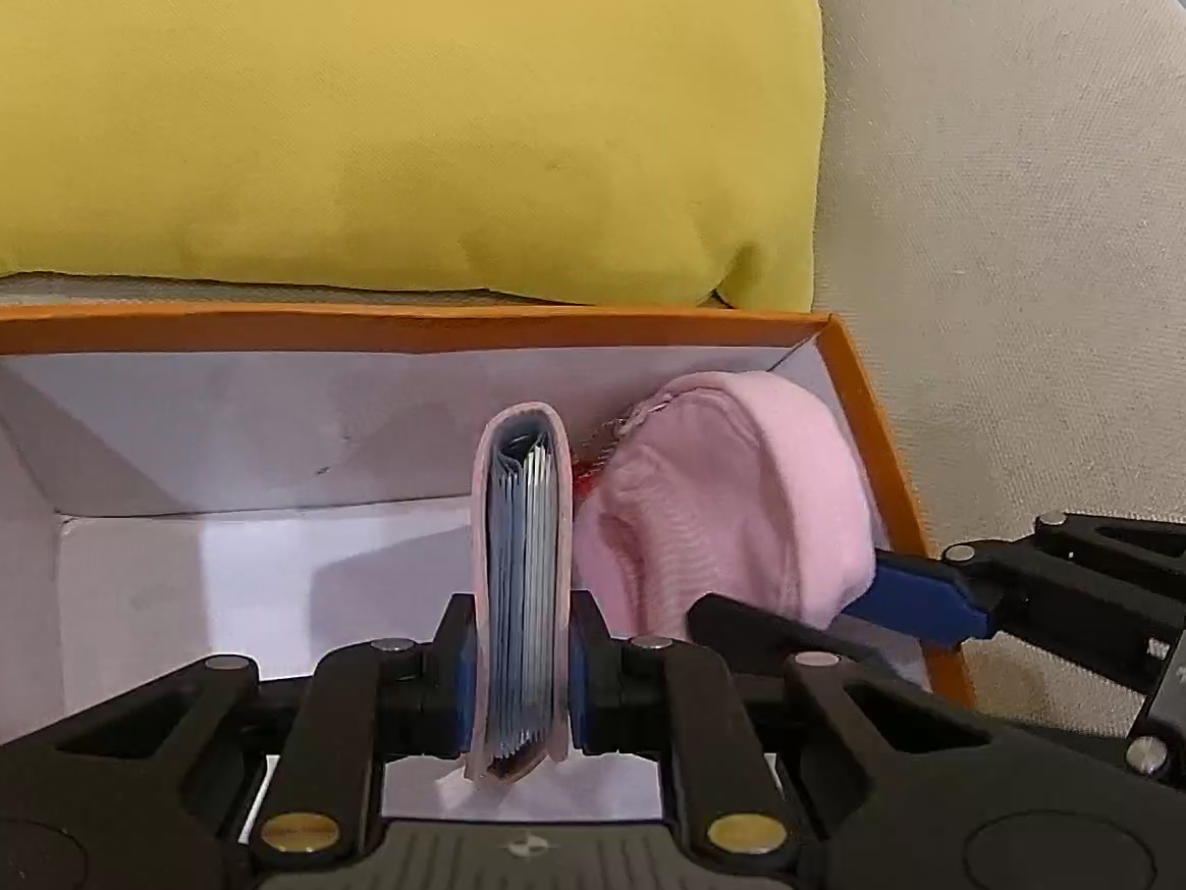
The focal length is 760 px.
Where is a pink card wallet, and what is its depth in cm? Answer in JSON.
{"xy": [524, 546], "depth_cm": 13.9}
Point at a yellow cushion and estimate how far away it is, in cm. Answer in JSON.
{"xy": [361, 37], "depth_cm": 21.8}
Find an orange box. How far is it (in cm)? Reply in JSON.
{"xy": [361, 337], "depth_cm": 15.1}
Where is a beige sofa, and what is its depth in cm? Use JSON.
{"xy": [1084, 210], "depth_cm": 27.1}
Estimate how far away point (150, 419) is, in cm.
15.9
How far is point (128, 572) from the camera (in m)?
0.199
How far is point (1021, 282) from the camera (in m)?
0.294
